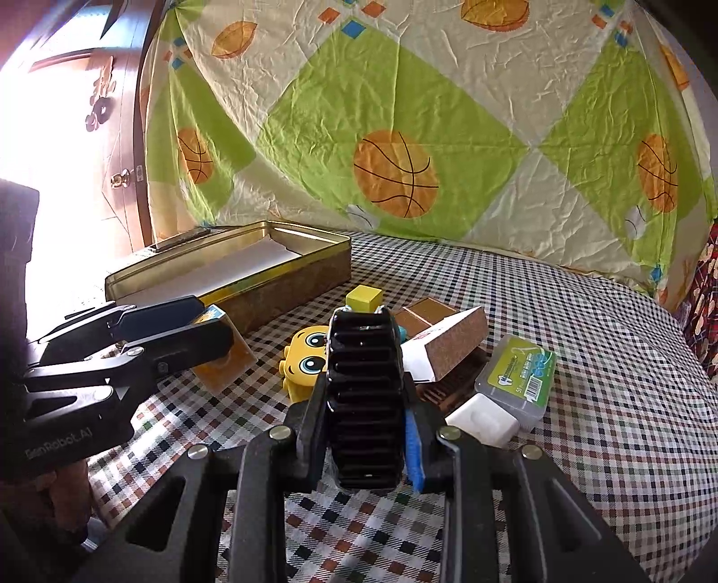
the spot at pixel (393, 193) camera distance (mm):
458
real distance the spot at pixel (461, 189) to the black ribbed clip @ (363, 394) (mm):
434
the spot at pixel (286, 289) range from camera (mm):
269
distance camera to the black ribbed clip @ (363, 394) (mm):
94
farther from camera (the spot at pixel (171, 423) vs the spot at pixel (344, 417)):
spot at pixel (171, 423)
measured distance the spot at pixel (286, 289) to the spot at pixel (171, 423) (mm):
169
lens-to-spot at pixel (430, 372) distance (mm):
161
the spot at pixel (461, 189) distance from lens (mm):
418
